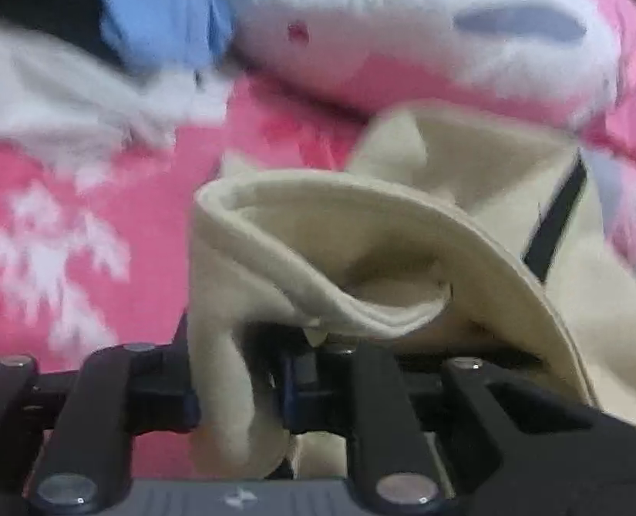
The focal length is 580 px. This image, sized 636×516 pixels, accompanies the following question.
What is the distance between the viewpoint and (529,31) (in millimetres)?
580

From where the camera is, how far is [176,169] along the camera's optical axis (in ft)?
1.254

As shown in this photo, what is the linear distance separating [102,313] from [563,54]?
59.4 centimetres

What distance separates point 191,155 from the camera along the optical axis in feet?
1.345

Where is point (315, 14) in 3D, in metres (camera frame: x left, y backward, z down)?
(-0.002, -0.506, -0.228)

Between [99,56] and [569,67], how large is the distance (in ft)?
1.749

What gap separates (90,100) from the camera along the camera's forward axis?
32.0cm

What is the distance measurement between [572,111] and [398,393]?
2.163 feet

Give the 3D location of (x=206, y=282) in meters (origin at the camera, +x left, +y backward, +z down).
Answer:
(0.020, -0.103, 0.005)

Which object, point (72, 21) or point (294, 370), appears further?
point (72, 21)

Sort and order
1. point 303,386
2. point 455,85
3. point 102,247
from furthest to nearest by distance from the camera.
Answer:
point 455,85 → point 102,247 → point 303,386

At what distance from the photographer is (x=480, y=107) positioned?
59.8cm

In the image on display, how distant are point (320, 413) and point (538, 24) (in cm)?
62.3

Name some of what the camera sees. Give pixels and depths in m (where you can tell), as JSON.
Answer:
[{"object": "beige jacket", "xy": [457, 223]}, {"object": "pink-and-white quilt", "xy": [449, 8], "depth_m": 0.510}]

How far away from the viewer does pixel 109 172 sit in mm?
328

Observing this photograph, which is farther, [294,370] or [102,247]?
[102,247]

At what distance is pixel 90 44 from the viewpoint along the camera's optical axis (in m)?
0.327

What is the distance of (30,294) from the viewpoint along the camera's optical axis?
0.224 m
